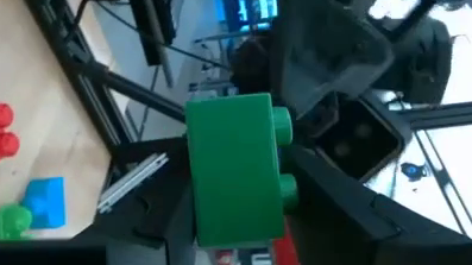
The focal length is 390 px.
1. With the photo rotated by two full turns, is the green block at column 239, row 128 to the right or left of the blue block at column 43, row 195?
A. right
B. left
A
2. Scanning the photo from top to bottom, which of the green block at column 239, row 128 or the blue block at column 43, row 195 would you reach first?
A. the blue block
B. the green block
B
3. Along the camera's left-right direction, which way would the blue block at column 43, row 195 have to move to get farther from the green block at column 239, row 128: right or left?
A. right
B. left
B
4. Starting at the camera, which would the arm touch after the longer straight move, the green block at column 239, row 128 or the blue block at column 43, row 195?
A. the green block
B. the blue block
B
